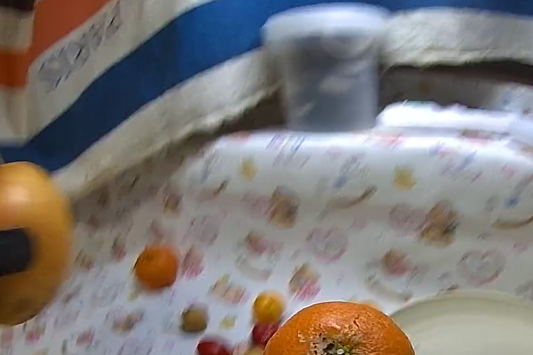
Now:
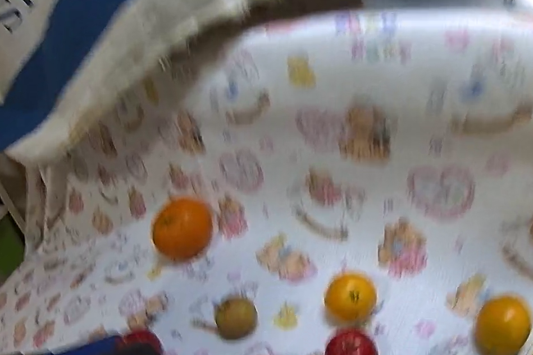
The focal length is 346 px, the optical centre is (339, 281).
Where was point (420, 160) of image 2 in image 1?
[314, 224]
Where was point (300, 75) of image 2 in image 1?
[247, 171]
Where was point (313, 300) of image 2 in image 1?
[245, 312]
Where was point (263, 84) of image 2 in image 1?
[225, 175]
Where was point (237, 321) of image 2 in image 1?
[195, 321]
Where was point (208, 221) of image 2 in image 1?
[175, 265]
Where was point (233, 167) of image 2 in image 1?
[199, 226]
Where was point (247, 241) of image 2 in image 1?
[203, 279]
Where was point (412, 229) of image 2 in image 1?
[311, 269]
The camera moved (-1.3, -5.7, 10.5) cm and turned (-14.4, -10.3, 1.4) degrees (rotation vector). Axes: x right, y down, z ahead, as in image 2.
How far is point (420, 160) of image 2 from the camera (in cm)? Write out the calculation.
In image 1: (314, 224)
Lens distortion: too large to triangulate
Estimated depth ≈ 15.9 cm
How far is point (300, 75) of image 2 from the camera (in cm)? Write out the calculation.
In image 1: (247, 171)
Lens distortion: too large to triangulate
Estimated depth ≈ 14.7 cm
